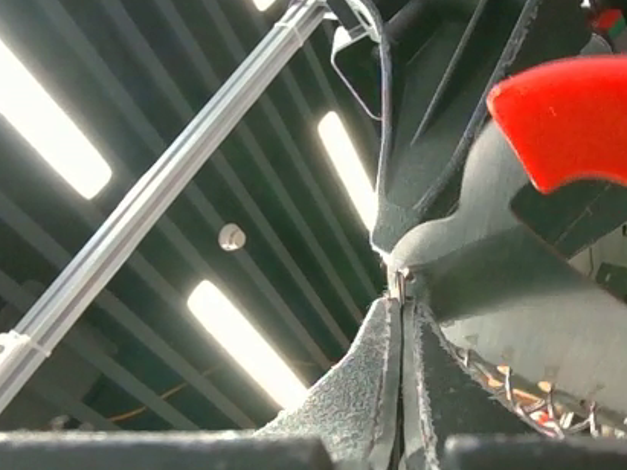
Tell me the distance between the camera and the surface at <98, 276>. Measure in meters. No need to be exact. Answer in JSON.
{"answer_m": 0.7}
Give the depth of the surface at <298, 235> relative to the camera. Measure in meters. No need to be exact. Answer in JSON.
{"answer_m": 3.0}
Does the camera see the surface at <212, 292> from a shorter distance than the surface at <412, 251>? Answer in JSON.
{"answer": false}
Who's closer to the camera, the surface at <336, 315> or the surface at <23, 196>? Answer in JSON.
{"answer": "surface at <23, 196>"}
